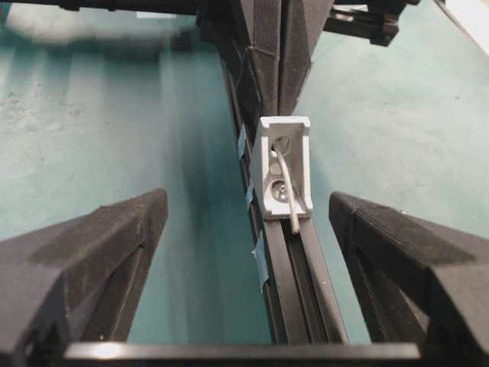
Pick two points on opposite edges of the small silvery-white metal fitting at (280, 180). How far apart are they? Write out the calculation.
True size ≈ 3.8 cm
Edges: (279, 116), (282, 218)
Size in the image = √((282 - 279)² + (218 - 116)²) = 102 px
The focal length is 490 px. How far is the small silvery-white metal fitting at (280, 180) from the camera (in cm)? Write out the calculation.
Depth = focal length × true size / size in the image = 490 × 3.8 / 102 = 18.3 cm
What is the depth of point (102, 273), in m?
0.11
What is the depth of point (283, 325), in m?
0.16
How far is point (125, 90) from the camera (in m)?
0.29
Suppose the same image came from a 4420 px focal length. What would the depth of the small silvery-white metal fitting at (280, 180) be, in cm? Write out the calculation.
Depth = focal length × true size / size in the image = 4420 × 3.8 / 102 = 164.7 cm
